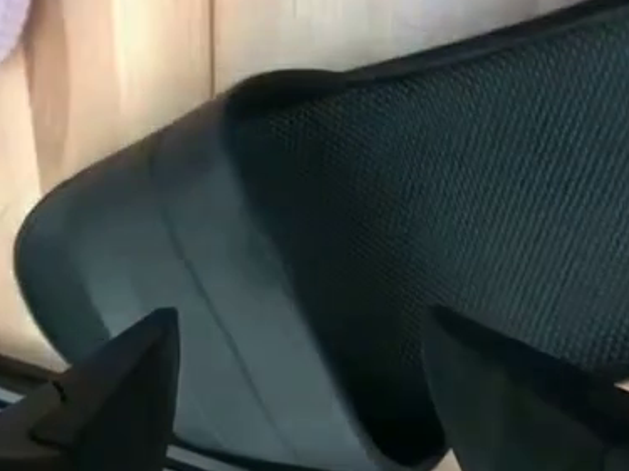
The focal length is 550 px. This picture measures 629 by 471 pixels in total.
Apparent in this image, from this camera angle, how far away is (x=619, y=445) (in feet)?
0.208

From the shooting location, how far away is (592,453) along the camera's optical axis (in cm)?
6.6

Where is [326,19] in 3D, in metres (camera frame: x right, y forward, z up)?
(0.003, 0.158, 0.062)

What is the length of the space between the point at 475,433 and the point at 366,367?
0.208 ft

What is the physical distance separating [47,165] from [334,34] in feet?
0.418

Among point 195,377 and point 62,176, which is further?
point 62,176

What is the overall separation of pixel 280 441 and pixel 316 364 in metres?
0.032

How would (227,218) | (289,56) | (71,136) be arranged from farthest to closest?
1. (71,136)
2. (289,56)
3. (227,218)

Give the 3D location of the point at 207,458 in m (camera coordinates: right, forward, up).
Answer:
(-0.042, 0.208, -0.086)

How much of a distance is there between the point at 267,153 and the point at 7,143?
13.6 cm

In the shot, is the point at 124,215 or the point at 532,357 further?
the point at 124,215

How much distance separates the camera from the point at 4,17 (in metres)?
0.179

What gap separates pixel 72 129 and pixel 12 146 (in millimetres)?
34

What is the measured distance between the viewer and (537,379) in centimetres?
7.9

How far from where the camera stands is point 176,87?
0.181 m

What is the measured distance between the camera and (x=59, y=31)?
18.9 cm

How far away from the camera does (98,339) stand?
0.172 metres

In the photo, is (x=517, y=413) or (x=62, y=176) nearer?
(x=517, y=413)

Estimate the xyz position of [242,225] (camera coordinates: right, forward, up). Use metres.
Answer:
(-0.017, 0.125, 0.002)

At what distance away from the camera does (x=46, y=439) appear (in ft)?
0.181

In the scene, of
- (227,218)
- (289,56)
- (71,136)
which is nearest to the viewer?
(227,218)

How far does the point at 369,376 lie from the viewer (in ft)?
0.502
